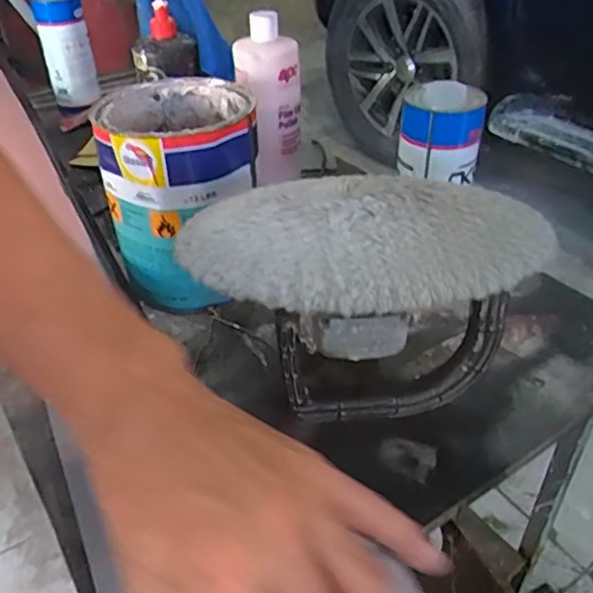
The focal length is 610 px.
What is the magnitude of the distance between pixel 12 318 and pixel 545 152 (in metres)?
2.15

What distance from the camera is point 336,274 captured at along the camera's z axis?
33.0cm

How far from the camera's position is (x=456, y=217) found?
0.39 metres

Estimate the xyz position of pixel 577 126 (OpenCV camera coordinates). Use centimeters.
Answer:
(104.4, -63.0, 227.0)

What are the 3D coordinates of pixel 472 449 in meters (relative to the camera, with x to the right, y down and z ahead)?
(0.155, 0.134, 0.538)

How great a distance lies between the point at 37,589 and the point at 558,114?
216.1cm

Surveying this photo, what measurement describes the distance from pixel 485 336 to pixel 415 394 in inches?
3.16

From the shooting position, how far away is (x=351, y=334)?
438mm

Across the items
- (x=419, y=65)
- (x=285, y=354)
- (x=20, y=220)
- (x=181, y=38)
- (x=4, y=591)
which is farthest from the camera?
(x=419, y=65)

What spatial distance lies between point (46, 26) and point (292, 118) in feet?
2.02

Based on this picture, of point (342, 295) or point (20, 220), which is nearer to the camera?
point (20, 220)

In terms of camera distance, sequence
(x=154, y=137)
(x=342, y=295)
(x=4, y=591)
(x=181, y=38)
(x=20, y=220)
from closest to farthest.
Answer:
(x=20, y=220) → (x=342, y=295) → (x=154, y=137) → (x=181, y=38) → (x=4, y=591)

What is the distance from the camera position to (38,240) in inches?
10.81

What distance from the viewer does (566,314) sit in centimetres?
69.7

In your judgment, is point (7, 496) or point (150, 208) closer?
point (150, 208)

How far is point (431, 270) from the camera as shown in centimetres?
33.3

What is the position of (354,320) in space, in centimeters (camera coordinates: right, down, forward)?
(4.1, 1.7, 43.5)

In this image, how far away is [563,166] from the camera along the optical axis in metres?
2.08

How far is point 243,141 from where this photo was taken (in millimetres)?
607

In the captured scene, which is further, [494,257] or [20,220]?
[494,257]

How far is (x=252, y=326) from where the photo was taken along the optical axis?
0.66 metres

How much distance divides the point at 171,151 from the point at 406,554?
0.43 m

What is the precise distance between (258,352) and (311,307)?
1.028ft
